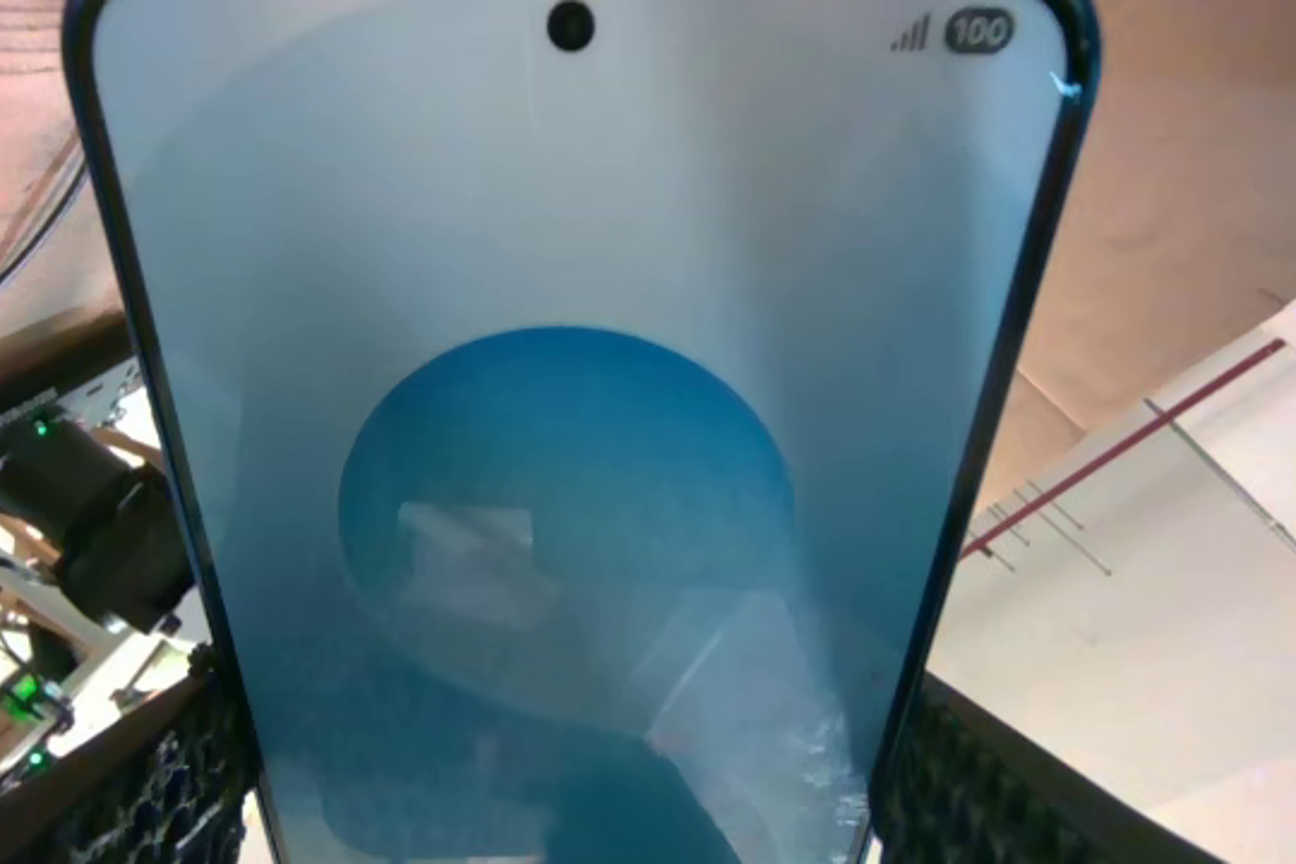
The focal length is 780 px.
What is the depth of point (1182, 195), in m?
0.699
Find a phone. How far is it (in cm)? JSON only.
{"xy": [582, 260], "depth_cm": 6.5}
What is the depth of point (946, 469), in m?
0.072
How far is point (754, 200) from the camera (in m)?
0.062
